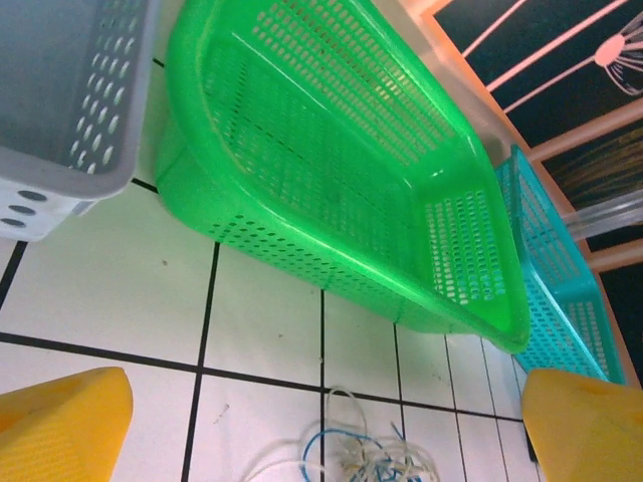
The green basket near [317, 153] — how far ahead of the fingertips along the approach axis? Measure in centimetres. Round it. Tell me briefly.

About 31 centimetres, forward only.

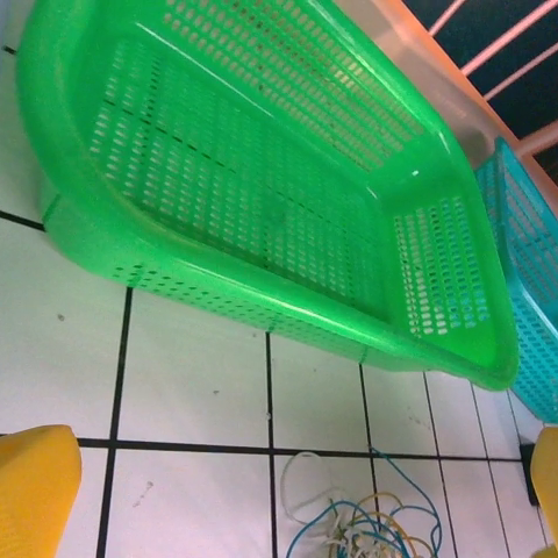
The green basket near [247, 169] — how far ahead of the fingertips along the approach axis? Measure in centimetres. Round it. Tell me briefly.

About 28 centimetres, forward only.

